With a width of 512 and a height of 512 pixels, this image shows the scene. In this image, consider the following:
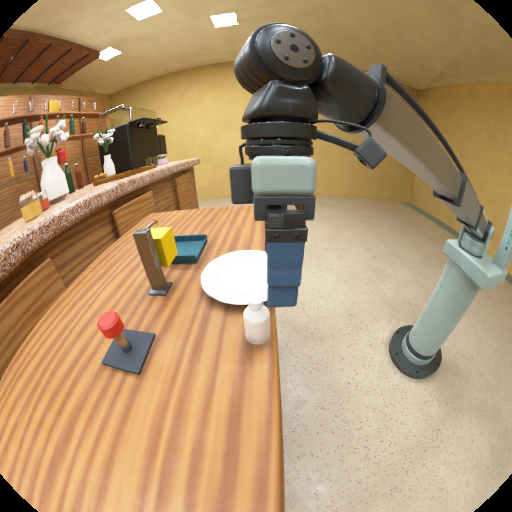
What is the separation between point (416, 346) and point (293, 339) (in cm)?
88.0

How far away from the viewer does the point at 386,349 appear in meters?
1.15

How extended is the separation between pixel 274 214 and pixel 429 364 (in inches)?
63.82

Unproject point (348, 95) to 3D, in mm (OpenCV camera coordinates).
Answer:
(83, -144, 128)

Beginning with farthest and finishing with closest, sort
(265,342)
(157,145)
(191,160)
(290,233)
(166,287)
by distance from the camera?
(157,145)
(191,160)
(166,287)
(265,342)
(290,233)

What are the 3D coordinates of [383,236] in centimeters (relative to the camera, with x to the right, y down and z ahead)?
(198.1, -30.3, 271.1)

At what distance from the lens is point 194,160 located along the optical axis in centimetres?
241.9

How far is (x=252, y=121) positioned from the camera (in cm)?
14.5

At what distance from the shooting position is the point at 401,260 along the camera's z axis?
211.6 cm

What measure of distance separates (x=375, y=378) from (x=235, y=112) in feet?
16.50

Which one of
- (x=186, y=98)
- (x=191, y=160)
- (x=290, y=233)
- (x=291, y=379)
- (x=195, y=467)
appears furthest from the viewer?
(x=186, y=98)

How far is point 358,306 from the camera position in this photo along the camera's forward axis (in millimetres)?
1556

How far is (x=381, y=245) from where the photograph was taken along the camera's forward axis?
8.092ft

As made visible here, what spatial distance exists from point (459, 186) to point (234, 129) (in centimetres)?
468.5

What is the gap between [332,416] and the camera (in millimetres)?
822

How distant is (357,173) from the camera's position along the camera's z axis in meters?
4.37

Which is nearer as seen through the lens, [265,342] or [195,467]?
[195,467]

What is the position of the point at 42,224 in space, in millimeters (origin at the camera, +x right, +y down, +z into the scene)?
(-862, -127, 482)

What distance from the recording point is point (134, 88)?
3.20 metres

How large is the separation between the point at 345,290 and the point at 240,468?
5.879ft

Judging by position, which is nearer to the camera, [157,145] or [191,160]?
[191,160]

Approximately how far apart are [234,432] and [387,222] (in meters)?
4.01

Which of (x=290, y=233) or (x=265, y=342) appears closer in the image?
(x=290, y=233)
